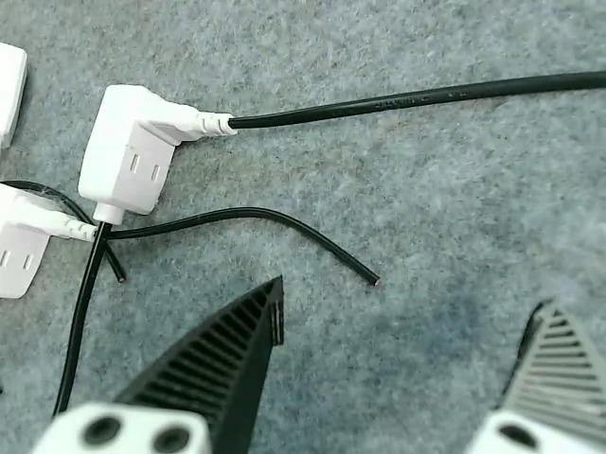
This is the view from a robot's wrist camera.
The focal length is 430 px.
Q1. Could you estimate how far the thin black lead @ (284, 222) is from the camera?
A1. 16.4 cm

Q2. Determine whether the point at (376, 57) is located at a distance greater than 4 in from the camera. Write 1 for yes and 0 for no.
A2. 1

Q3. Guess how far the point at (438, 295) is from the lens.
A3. 14.1 cm

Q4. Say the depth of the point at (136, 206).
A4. 17.7 cm

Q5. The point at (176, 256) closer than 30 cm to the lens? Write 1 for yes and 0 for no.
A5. 1

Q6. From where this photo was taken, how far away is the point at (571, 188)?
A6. 13.5 cm

